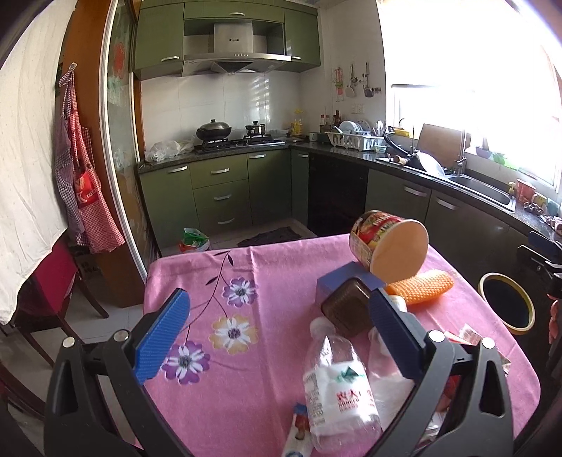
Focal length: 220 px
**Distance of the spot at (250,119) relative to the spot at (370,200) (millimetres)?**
1540 mm.

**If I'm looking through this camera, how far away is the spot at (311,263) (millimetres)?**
421 mm.

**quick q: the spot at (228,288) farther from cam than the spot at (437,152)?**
No.

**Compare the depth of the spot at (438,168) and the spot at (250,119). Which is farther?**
The spot at (250,119).

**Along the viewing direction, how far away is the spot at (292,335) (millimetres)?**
282 mm.

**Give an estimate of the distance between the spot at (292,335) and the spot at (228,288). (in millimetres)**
146 mm.

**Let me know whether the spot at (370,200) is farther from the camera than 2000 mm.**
No.

